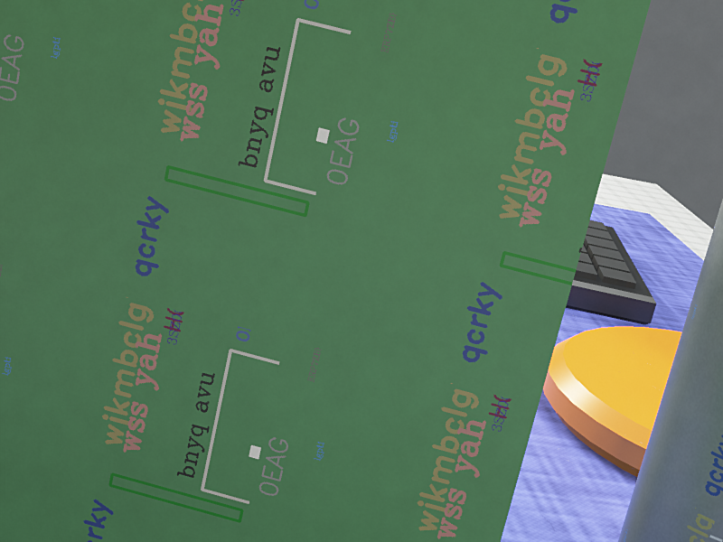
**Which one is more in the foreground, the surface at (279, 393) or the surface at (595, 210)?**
It's the surface at (279, 393).

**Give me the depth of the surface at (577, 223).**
The surface at (577, 223) sits about 0.206 m away.

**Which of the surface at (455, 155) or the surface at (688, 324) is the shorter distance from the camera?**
the surface at (455, 155)

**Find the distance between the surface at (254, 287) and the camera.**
Approximately 0.217 m.

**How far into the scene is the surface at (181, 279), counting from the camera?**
Looks like 0.218 m.

